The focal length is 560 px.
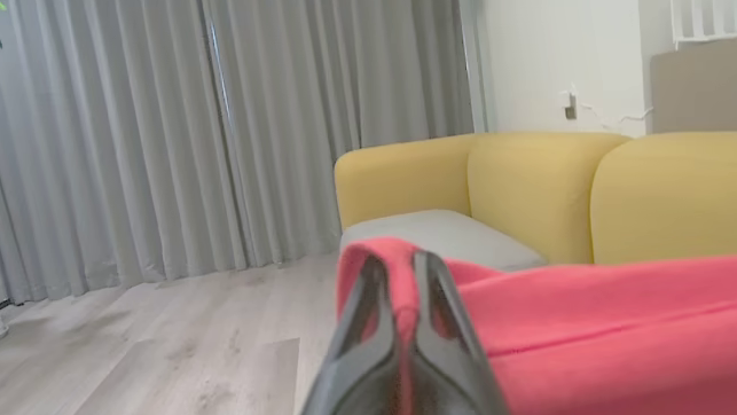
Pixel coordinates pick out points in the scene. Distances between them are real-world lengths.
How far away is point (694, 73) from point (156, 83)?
9.544ft

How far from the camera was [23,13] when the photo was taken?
330.3 centimetres

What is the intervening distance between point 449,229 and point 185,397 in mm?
1088

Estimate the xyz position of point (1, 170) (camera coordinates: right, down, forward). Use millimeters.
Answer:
(-2162, -219, 3381)

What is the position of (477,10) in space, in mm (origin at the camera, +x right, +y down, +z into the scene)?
(622, -1122, 3183)

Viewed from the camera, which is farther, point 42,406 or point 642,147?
point 42,406

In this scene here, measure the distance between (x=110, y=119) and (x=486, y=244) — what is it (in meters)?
2.569

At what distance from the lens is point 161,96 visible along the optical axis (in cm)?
340.7

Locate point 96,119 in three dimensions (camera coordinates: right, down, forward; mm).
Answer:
(-1607, -520, 3402)

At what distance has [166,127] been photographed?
342.6cm

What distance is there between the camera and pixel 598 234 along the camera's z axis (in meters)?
1.441

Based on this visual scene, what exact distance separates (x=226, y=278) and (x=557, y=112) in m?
2.139

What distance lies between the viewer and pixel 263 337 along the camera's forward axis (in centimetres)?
229.3

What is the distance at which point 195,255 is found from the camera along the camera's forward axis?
11.607ft

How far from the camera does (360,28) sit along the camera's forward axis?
3.499 meters

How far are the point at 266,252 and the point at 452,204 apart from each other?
1.415 m

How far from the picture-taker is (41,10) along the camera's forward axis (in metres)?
3.309

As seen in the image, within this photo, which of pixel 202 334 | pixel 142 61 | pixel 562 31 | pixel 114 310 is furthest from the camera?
pixel 142 61

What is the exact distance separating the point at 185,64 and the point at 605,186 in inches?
108.52

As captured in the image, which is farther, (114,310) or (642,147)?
(114,310)

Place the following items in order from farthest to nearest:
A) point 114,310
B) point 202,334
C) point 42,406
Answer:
point 114,310 → point 202,334 → point 42,406

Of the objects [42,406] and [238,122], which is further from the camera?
[238,122]

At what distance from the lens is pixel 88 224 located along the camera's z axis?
3.472 metres
